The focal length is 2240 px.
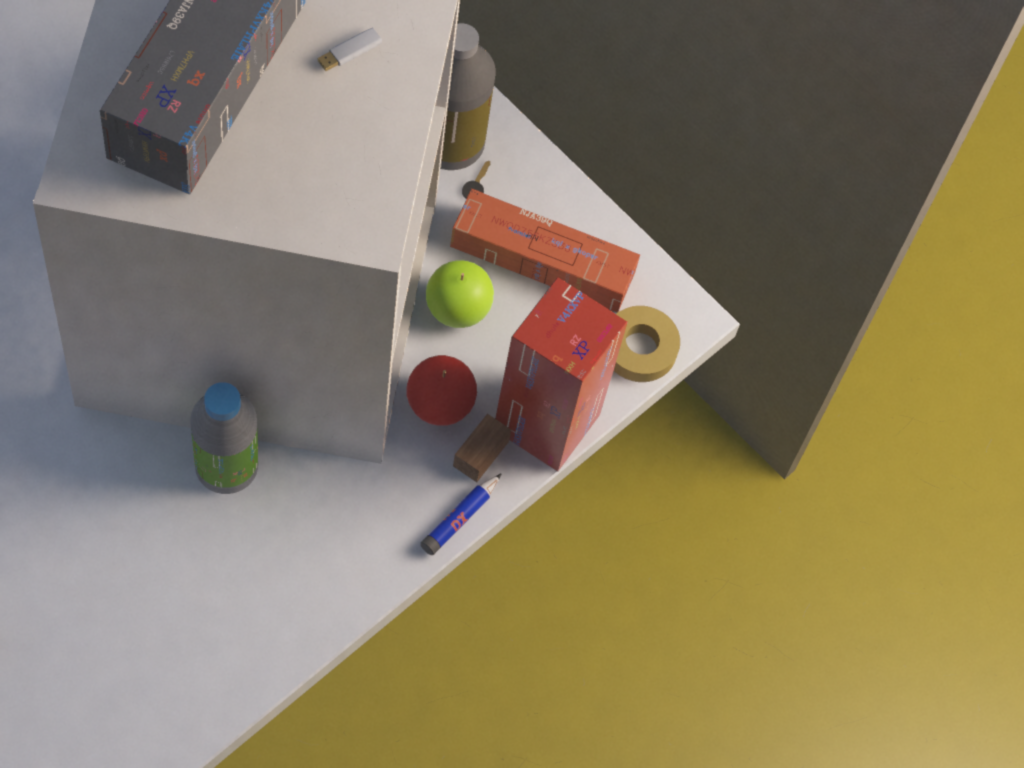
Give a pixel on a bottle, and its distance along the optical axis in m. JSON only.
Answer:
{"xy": [224, 439], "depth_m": 1.903}

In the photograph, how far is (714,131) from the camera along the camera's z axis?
2504mm

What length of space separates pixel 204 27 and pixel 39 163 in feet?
1.598

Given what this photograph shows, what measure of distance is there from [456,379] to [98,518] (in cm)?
34.0

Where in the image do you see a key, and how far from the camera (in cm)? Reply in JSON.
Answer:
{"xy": [477, 181], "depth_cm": 215.6}

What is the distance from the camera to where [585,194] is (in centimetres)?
216.4

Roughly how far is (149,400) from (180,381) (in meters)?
0.060

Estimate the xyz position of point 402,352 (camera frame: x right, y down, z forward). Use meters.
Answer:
(-0.101, -0.029, 2.059)

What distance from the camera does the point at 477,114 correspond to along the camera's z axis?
2083mm

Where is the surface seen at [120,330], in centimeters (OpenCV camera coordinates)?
(-32.6, -4.5, 186.5)

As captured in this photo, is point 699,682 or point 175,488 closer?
point 175,488

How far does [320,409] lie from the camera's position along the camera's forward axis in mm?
1940

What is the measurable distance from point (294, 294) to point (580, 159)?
1.096 m

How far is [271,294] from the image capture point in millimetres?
1762

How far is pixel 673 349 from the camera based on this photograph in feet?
6.818

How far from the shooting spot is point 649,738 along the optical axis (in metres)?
2.747

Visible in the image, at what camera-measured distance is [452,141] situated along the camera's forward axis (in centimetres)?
211.4

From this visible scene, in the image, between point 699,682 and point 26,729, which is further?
point 699,682

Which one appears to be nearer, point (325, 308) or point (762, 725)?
point (325, 308)
